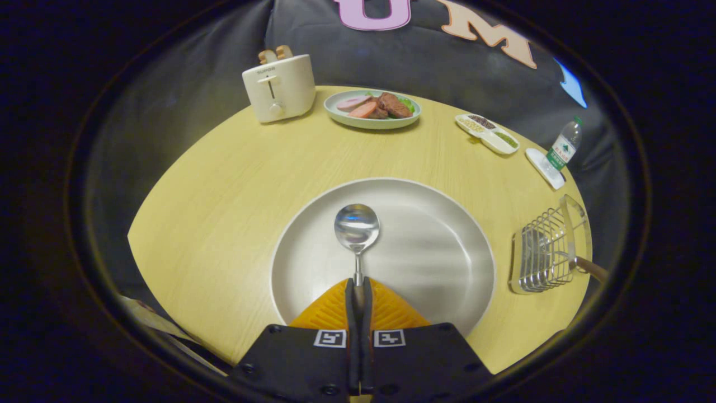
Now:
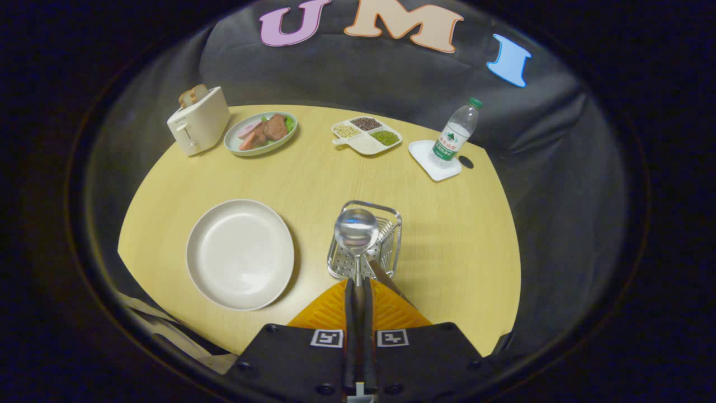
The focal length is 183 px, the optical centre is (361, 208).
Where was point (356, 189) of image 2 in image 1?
[507, 187]
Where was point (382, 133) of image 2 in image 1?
[502, 134]
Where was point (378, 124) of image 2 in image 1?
[492, 125]
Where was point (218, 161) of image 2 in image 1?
[315, 131]
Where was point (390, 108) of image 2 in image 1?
[491, 111]
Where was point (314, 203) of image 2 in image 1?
[476, 197]
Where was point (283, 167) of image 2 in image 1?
[422, 149]
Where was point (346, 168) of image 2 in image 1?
[490, 163]
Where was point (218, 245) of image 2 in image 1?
[338, 250]
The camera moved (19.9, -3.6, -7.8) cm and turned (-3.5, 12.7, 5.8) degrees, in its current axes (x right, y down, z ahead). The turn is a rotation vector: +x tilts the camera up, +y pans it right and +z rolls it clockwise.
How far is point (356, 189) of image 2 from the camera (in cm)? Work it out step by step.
Match in image 1: (507, 187)
Lens distortion: too large to triangulate
Depth by eye ~ 36.6 cm
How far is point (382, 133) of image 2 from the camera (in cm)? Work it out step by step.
Match in image 1: (502, 134)
Lens distortion: too large to triangulate
Depth by eye ~ 46.0 cm
